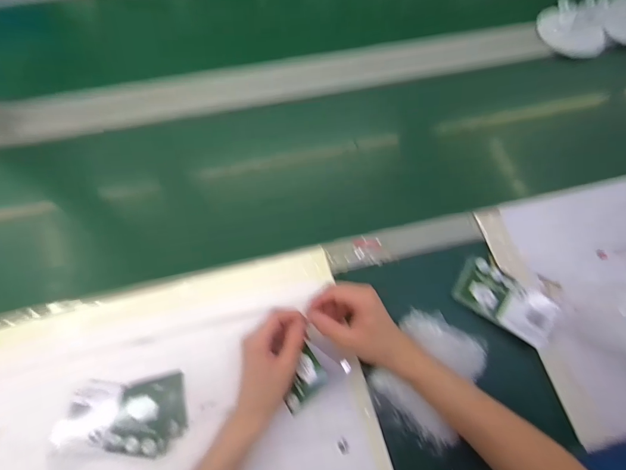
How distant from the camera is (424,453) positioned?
0.402 metres

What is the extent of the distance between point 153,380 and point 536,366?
51.1 cm

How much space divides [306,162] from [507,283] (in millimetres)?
504

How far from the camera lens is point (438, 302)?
65.6cm

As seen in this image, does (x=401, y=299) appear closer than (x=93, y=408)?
No

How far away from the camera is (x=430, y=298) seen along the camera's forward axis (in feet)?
2.187

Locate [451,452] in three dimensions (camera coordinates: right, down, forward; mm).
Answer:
(167, 262, 399)

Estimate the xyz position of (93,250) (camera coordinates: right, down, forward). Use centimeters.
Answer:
(-69.3, 4.7, 104.0)

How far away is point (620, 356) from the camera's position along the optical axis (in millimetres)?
445

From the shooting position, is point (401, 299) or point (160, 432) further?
point (401, 299)

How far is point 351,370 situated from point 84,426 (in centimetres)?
33.4

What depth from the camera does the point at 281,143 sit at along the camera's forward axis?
0.784m

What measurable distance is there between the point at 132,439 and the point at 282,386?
7.65 inches

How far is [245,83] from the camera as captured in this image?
0.723 m

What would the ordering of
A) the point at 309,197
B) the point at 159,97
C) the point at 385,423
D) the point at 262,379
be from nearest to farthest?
the point at 262,379, the point at 385,423, the point at 159,97, the point at 309,197

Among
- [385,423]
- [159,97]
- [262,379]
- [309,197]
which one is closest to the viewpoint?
[262,379]

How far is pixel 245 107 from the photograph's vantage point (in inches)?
29.37

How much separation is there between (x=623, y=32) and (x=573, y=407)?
0.744 metres

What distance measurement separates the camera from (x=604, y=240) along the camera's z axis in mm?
570

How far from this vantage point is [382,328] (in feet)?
1.279

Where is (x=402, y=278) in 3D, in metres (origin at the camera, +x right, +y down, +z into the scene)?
(0.190, 0.092, 0.701)

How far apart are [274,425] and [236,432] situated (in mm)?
68

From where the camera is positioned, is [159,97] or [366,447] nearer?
[366,447]
